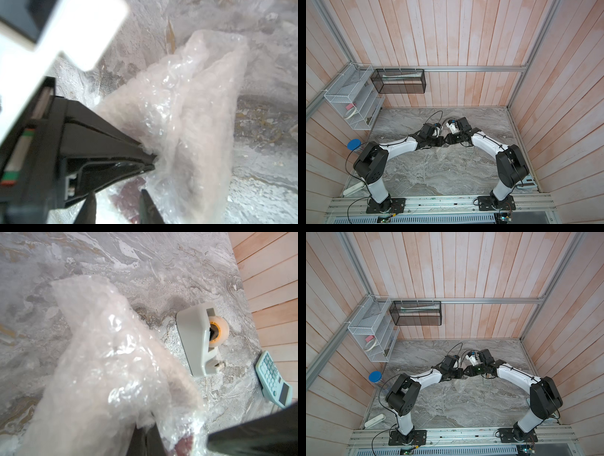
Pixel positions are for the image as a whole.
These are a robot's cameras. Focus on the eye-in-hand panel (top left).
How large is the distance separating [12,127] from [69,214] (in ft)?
0.803

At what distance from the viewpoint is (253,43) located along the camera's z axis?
191 mm

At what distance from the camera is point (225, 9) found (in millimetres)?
204

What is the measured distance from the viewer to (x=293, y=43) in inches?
7.06

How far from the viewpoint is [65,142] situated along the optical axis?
0.280 feet

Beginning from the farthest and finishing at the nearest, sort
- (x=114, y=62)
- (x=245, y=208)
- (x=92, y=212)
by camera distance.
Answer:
(x=114, y=62), (x=245, y=208), (x=92, y=212)

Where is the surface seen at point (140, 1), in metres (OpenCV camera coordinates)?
(-0.014, -0.161, 0.249)

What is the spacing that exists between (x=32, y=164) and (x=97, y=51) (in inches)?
2.29

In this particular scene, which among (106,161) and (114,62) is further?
(114,62)

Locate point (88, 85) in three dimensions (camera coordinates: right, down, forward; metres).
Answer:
(-0.108, -0.044, 0.271)

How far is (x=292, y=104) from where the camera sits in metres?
0.175

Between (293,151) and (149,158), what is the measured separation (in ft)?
0.447

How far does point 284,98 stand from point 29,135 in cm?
21.5

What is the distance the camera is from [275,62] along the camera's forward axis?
0.599 ft

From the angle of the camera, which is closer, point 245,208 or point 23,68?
point 23,68

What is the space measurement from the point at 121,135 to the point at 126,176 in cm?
3.0

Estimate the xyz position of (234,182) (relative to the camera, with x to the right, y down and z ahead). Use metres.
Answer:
(0.084, 0.066, 0.183)

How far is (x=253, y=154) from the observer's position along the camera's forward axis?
0.180 meters

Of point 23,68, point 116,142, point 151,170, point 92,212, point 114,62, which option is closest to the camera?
point 23,68

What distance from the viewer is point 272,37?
7.31 inches

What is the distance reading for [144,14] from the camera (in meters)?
0.244

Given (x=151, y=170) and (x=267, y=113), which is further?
(x=267, y=113)
